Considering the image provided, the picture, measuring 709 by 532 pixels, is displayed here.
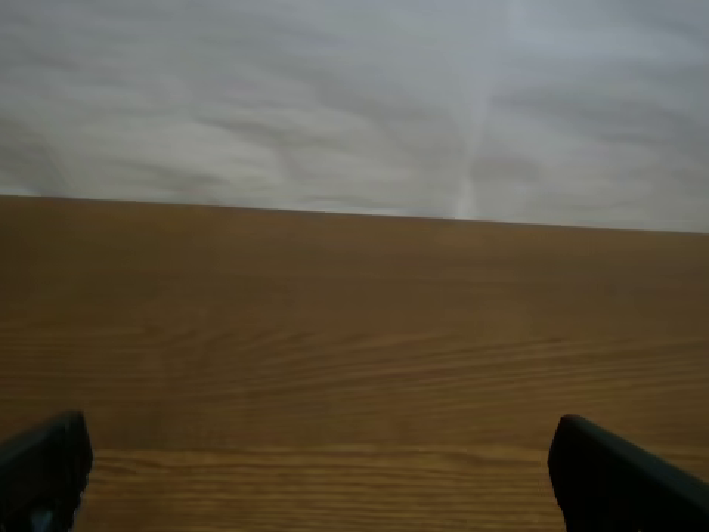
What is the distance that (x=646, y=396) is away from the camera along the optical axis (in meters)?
0.403

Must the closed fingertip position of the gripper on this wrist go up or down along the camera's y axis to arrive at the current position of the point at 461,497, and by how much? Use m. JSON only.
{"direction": "down", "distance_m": 0.104}

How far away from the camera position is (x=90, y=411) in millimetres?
306

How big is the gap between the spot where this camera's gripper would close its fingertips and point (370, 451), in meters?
0.234

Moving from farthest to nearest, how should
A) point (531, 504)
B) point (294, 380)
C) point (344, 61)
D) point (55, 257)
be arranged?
point (344, 61) → point (55, 257) → point (294, 380) → point (531, 504)

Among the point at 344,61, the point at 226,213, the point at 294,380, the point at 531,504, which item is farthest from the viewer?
the point at 226,213

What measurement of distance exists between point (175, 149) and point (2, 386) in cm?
35.1

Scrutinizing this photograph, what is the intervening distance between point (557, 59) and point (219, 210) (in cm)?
45.5

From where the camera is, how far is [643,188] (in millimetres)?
709

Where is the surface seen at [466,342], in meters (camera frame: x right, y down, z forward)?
(0.098, 0.068, 0.435)

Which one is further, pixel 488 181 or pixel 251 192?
pixel 488 181

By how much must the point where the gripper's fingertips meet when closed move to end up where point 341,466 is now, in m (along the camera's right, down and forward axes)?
(0.000, 0.090, 0.205)

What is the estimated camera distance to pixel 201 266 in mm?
485

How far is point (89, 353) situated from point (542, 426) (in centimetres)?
34.3

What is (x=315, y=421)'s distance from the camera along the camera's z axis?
12.92 inches

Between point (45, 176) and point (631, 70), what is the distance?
2.432 feet

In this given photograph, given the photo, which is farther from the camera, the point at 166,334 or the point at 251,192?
the point at 251,192

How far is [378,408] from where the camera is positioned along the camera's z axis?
349 millimetres

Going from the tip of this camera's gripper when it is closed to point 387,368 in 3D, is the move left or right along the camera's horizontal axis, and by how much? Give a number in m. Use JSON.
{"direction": "right", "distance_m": 0.034}

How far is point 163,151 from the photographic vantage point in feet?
1.891

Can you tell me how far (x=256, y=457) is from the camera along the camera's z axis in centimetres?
29.6

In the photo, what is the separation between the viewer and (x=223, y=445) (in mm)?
300

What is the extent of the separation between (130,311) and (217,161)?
25.7cm

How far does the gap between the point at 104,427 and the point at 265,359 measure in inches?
4.90

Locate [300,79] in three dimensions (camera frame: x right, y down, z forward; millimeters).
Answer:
(-64, -220, 561)

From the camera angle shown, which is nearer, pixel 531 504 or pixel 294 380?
pixel 531 504

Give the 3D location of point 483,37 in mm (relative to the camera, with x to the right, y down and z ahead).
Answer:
(149, -266, 570)
